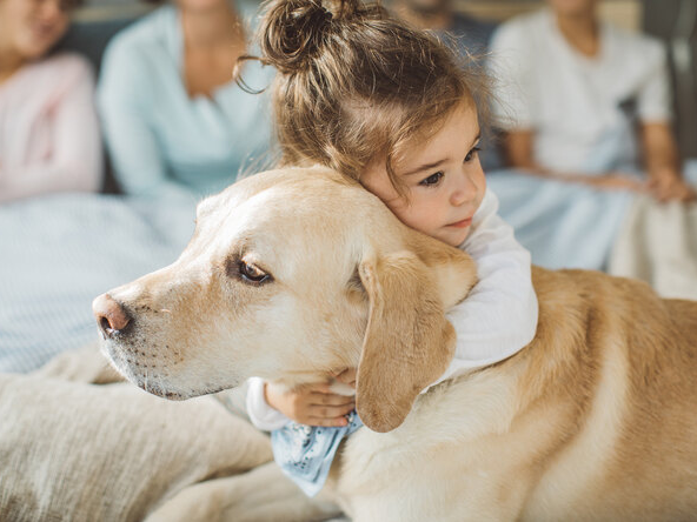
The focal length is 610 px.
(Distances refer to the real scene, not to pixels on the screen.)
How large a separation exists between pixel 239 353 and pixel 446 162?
61 centimetres

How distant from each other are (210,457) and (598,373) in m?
0.93

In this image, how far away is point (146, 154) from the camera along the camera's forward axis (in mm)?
3260

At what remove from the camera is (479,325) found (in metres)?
1.16

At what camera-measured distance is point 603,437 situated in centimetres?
121

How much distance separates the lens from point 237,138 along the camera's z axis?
330cm

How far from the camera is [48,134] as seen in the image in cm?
329

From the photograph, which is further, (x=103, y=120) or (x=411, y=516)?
(x=103, y=120)

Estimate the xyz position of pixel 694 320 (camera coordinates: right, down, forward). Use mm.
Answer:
(749, 129, 1323)

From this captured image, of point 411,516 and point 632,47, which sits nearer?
point 411,516

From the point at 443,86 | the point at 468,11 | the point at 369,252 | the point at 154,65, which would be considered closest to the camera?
the point at 369,252

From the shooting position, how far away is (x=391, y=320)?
1.05m

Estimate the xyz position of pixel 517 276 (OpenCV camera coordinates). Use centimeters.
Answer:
(34, 3, 121)

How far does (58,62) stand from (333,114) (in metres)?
2.58

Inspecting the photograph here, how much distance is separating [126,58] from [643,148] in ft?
10.3

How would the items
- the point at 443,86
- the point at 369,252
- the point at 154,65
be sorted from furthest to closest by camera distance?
the point at 154,65, the point at 443,86, the point at 369,252

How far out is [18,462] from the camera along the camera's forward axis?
53.3 inches

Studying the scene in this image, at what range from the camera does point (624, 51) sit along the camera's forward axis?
379 centimetres

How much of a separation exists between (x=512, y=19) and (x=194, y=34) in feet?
7.67

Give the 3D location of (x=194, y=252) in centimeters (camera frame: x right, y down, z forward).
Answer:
(-30, -2, 120)

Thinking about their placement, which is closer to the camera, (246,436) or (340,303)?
(340,303)

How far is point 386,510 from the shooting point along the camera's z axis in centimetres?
116

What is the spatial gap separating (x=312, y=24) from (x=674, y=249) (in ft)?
5.59
